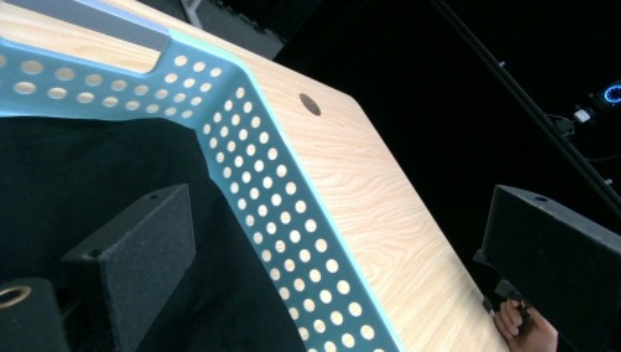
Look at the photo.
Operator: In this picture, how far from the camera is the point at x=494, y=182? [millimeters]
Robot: Somewhere near 1275 mm.
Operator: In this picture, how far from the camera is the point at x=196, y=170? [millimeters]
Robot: Somewhere near 220 mm.
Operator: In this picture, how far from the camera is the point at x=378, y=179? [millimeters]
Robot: Somewhere near 569 mm.
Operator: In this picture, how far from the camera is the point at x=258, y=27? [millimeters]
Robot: Somewhere near 2660 mm.
